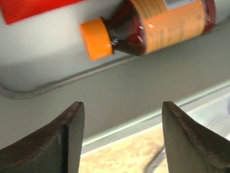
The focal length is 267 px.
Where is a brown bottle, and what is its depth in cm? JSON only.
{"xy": [155, 18], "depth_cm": 18.2}
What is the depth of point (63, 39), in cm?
21.4
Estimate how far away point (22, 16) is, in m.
0.182
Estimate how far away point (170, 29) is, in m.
0.187
